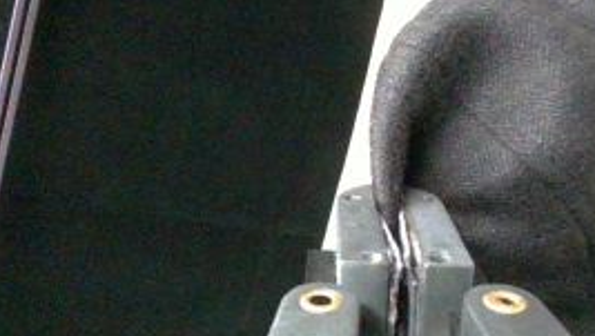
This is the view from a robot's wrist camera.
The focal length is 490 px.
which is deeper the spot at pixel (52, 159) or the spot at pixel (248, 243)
the spot at pixel (248, 243)

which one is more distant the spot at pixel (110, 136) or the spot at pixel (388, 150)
the spot at pixel (110, 136)

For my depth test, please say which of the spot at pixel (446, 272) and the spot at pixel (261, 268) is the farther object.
the spot at pixel (261, 268)

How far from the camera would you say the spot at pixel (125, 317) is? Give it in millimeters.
1198 mm

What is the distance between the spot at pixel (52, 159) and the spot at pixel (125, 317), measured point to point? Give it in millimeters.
413 mm

